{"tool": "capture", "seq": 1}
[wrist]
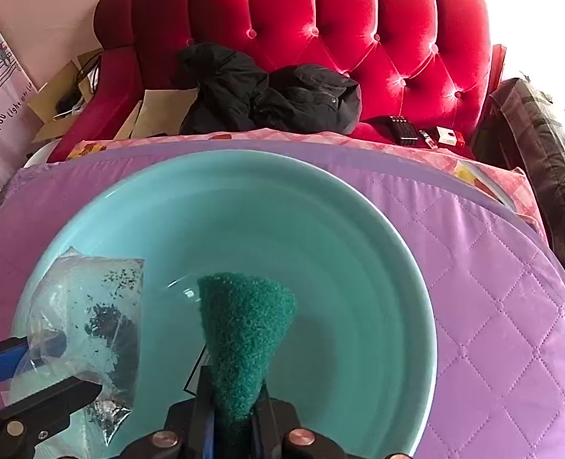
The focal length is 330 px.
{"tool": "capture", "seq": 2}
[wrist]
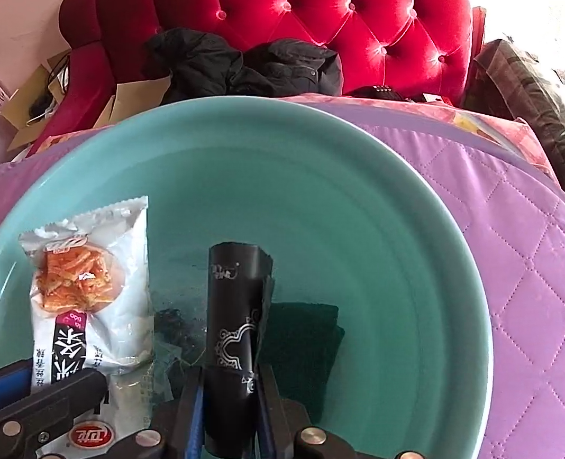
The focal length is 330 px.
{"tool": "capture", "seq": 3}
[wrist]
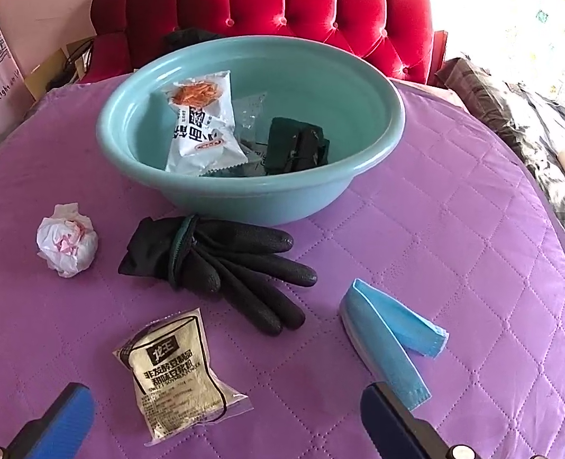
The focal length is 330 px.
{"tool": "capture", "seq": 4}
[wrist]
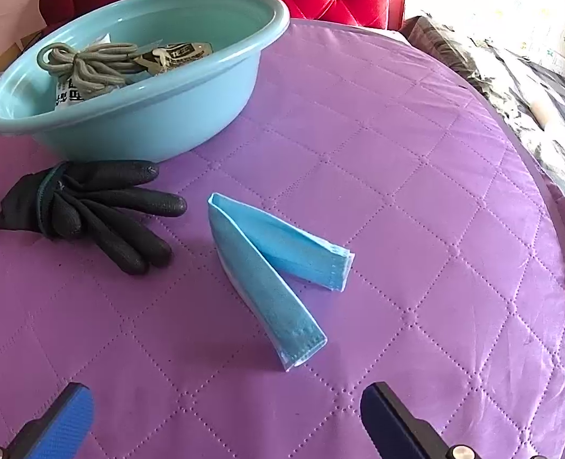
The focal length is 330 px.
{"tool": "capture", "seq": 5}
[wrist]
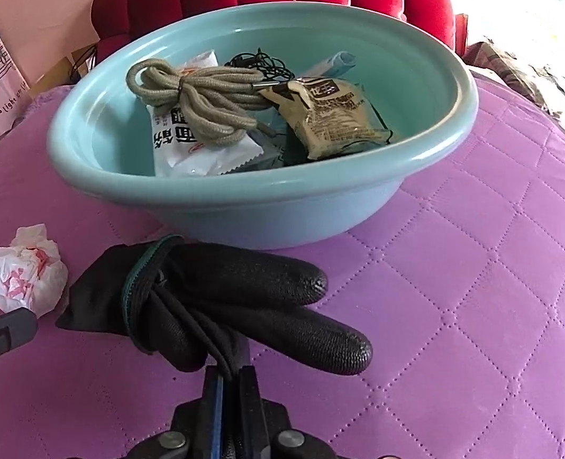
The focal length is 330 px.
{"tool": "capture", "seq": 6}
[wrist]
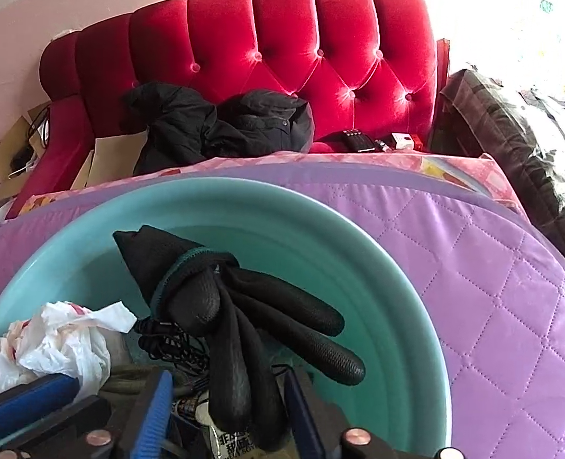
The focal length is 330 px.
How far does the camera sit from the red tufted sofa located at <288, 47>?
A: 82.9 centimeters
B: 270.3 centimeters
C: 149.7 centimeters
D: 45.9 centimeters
A
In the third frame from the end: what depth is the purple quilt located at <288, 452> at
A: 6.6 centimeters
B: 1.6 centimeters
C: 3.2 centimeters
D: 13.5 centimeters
D
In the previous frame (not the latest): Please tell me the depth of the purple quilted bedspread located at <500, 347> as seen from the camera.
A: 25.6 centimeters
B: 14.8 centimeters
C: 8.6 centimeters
B
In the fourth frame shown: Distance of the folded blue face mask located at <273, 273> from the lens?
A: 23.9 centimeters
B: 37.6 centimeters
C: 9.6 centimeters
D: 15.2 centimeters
D
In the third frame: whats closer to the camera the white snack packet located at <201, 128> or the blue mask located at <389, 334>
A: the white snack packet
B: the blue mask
B
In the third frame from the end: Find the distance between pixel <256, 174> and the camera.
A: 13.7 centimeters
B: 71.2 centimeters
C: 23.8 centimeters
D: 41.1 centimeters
C
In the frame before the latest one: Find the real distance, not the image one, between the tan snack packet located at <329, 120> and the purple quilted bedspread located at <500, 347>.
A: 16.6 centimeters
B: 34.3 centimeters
A
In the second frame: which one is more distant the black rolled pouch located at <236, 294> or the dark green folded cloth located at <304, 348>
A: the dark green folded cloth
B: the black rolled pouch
A
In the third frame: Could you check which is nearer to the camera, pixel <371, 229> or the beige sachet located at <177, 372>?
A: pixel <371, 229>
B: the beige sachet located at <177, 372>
B
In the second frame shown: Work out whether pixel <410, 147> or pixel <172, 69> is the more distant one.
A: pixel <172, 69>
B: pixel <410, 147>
A
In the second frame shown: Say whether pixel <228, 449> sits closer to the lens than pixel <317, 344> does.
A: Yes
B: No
A
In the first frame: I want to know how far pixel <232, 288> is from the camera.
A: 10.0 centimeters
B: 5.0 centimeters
A
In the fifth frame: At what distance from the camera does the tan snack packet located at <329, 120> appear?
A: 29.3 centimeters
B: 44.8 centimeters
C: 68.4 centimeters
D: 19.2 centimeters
D
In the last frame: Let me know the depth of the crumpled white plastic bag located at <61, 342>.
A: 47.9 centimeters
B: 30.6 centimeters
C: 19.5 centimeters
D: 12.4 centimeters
D
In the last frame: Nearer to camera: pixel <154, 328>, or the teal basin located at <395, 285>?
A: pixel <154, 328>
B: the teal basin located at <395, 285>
B
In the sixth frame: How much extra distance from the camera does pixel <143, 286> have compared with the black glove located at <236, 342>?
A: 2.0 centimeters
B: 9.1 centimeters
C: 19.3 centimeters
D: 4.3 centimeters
D
